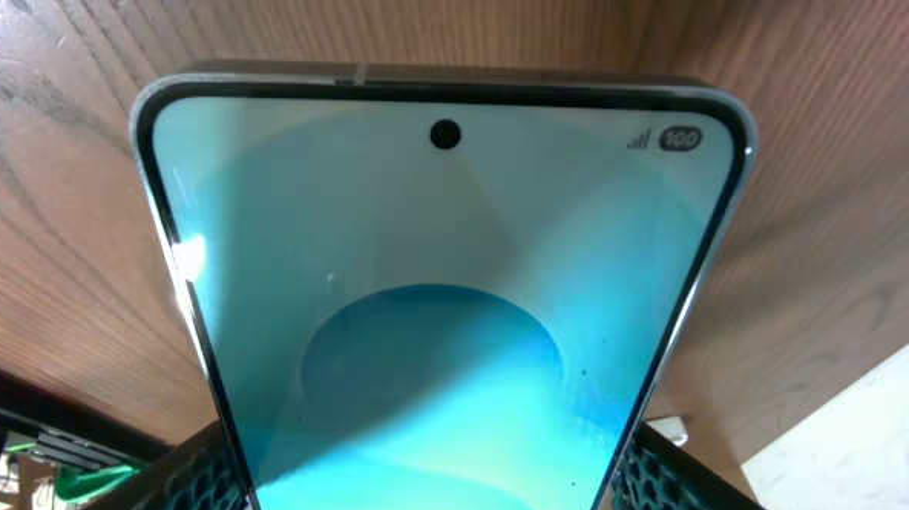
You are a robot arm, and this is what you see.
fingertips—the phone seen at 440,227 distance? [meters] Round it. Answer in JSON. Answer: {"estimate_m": 0.05}
